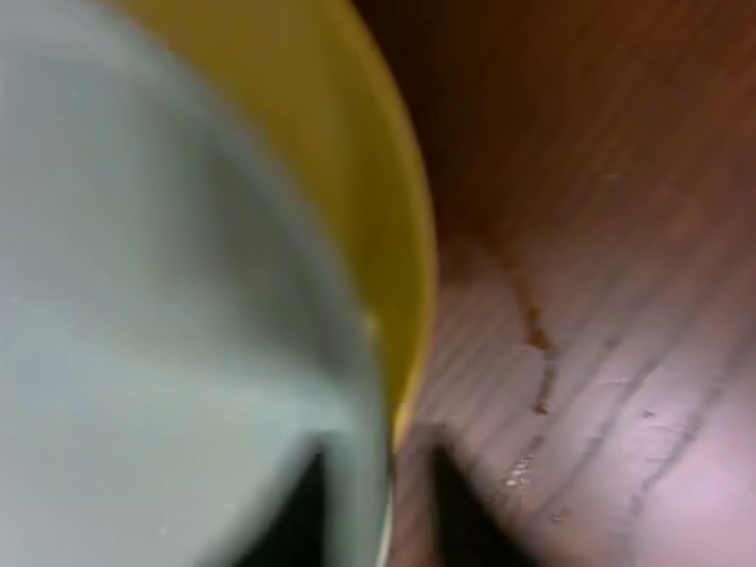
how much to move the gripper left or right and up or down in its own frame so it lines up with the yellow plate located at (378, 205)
0.3 cm to the right and 4.1 cm up

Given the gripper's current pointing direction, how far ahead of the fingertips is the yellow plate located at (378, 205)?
3.4 cm

